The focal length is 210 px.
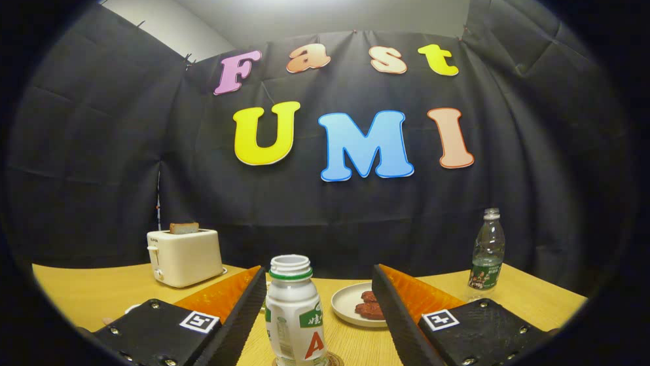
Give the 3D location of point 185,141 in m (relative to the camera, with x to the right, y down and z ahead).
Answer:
(-0.850, -0.292, 1.092)

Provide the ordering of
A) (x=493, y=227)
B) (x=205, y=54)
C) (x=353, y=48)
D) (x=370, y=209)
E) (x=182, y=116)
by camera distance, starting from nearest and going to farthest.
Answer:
(x=493, y=227) < (x=370, y=209) < (x=353, y=48) < (x=182, y=116) < (x=205, y=54)

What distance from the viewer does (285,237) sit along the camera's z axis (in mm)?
823

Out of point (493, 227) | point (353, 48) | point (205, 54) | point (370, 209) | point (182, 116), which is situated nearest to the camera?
point (493, 227)

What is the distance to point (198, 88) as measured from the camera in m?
1.171

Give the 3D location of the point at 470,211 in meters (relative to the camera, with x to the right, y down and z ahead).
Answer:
(0.574, 0.128, 0.697)

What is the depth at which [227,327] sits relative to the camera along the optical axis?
6.3cm

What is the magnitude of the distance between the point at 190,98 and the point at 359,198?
4.466 ft

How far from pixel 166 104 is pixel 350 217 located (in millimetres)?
1597

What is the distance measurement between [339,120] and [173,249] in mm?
800

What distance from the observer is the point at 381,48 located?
34.74 inches

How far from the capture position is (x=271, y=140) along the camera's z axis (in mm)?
913

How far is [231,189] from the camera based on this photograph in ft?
3.029

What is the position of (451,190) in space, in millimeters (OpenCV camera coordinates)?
(488, 31, 728)

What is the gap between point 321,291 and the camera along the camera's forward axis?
0.475m

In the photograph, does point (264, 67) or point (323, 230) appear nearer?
point (323, 230)

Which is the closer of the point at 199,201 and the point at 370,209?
the point at 370,209

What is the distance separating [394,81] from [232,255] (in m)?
1.180

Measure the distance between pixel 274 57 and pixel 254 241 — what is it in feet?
3.686

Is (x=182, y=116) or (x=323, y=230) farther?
(x=182, y=116)

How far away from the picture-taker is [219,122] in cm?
103.1

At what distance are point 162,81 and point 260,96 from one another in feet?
3.498

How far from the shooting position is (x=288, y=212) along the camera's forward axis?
835 millimetres
